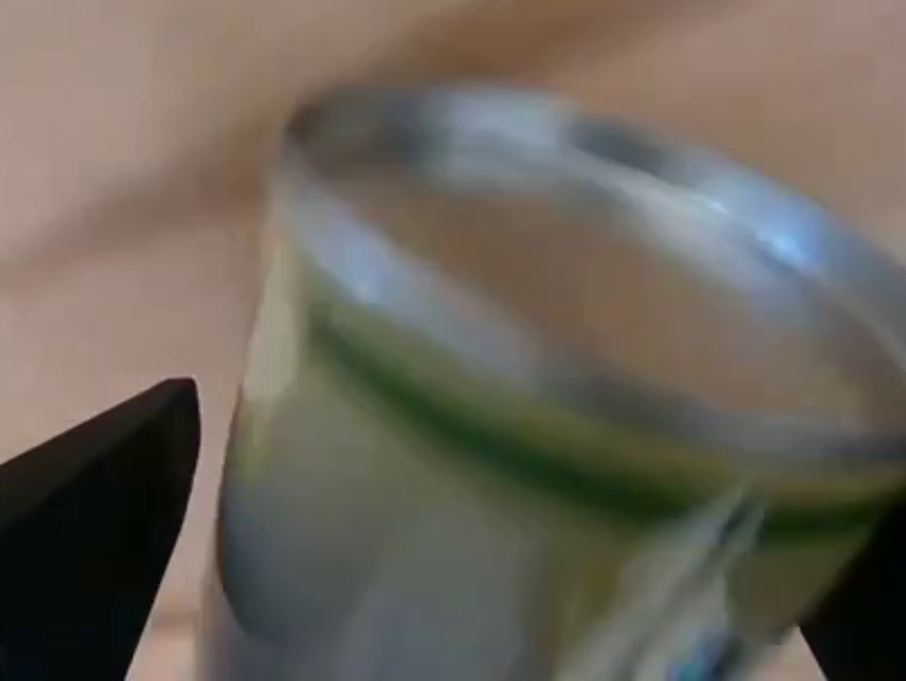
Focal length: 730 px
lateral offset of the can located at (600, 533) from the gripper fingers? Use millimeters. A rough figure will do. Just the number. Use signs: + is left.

-12

